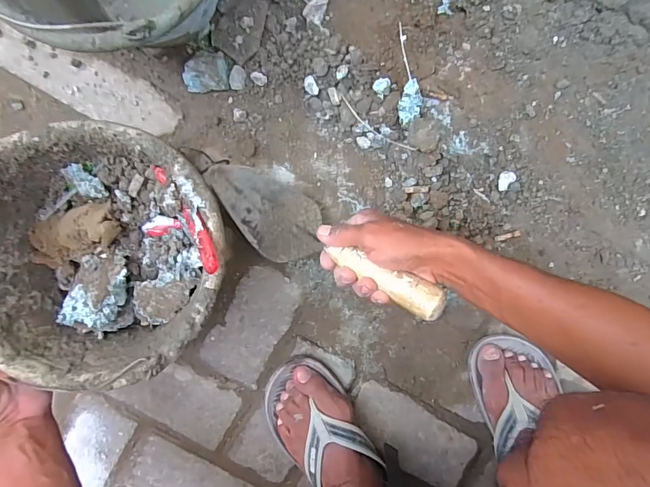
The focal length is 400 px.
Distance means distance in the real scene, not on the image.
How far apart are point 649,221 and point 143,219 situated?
2.059 feet

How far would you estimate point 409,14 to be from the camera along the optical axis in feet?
1.685

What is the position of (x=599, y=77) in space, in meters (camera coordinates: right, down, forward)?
(0.348, -0.211, 0.513)

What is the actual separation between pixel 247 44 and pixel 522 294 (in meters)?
0.418

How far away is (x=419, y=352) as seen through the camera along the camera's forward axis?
22.06 inches

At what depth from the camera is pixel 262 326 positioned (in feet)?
1.776

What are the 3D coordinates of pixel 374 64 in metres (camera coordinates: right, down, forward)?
(0.062, -0.225, 0.508)

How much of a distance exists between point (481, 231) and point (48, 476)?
1.792ft

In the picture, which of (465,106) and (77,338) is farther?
(465,106)

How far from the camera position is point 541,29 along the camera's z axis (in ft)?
1.642

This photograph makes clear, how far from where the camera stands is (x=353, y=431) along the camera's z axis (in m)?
0.503

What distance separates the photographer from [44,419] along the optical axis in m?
0.406

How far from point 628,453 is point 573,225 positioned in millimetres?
424

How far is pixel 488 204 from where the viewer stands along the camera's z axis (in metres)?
0.527

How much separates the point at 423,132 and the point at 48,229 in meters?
0.427

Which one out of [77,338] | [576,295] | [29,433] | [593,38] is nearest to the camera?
[576,295]

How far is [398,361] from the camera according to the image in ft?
1.845

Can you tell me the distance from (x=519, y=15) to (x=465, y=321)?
0.394m

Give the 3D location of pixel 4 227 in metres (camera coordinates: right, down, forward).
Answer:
(-0.318, -0.016, 0.401)

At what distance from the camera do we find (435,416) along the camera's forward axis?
0.562 metres

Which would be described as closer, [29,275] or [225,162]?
[29,275]

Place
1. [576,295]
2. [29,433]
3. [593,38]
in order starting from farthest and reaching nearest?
1. [593,38]
2. [29,433]
3. [576,295]

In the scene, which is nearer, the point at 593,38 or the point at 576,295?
the point at 576,295
